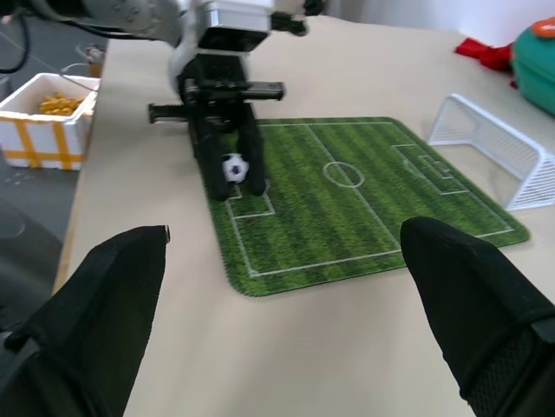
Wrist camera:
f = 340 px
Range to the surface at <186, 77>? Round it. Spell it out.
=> Twenty-five centimetres.
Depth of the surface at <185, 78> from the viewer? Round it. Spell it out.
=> Twenty-five centimetres.
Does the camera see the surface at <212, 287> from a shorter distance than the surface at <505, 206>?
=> Yes.
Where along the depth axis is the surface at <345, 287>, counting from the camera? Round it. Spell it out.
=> Twenty centimetres.
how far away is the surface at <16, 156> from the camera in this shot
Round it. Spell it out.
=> One hundred thirty-two centimetres.
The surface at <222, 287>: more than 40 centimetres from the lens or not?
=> No.
